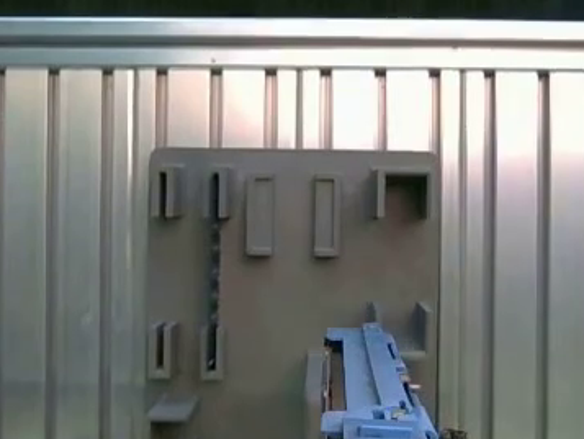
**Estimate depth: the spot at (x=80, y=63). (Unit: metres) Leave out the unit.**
0.475

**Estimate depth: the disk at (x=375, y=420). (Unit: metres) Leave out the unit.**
0.144

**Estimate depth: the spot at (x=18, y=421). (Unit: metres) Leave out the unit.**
0.484

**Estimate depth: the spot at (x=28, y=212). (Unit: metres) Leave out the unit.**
0.480

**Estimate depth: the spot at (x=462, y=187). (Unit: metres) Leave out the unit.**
0.462

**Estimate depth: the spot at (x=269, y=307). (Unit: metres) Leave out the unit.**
0.460

